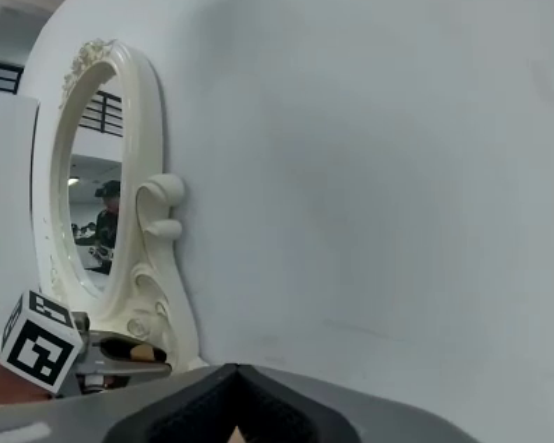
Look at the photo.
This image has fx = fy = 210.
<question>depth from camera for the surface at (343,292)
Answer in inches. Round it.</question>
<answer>Around 9 inches</answer>
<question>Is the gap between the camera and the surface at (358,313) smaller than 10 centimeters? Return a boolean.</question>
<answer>False</answer>
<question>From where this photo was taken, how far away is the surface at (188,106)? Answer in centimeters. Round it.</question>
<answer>Around 30 centimeters</answer>
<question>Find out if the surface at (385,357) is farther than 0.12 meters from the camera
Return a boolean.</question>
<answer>True</answer>
